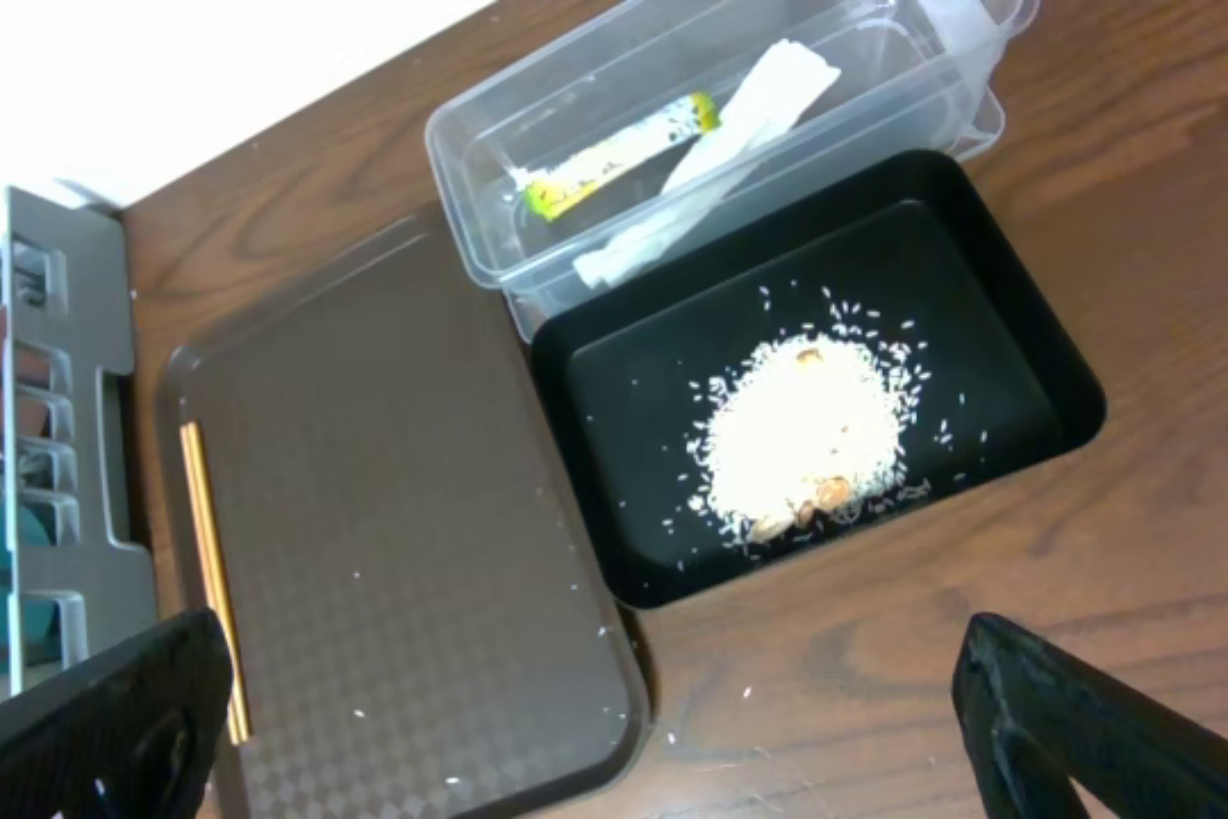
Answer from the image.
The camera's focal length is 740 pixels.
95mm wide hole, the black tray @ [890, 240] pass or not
nope

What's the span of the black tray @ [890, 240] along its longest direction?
approx. 280mm

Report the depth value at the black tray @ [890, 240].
approx. 445mm

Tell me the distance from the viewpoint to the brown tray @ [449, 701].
approx. 460mm

